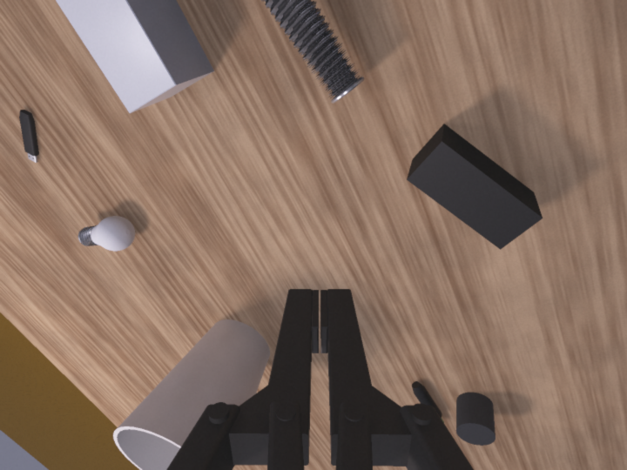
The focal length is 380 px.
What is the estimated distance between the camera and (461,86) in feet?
0.602

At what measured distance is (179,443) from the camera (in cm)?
24.3

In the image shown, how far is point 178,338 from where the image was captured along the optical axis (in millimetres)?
389

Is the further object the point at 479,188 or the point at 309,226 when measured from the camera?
the point at 309,226

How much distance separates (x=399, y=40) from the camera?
0.181m

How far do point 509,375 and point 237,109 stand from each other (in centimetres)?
26.5

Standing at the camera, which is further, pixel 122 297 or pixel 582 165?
pixel 122 297

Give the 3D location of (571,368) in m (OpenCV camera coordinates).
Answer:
(0.174, 0.090, 0.253)

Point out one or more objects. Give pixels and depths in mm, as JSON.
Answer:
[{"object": "bulb", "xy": [109, 233], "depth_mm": 292}, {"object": "cup", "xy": [190, 390], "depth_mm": 274}, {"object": "block", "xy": [474, 188], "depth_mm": 180}, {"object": "plug", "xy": [424, 396], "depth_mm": 302}, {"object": "cap", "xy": [475, 419], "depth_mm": 276}]

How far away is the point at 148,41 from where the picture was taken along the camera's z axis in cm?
18.1

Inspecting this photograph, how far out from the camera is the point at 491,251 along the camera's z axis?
0.225 m

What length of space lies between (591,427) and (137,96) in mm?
376

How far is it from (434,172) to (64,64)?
0.819 ft

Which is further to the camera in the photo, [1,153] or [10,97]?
[1,153]

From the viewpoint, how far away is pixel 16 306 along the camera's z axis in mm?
469

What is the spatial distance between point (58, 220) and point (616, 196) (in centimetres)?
41.6

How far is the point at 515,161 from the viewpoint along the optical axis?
19.4 cm

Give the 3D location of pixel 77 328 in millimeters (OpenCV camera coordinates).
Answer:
(-281, 112, 448)
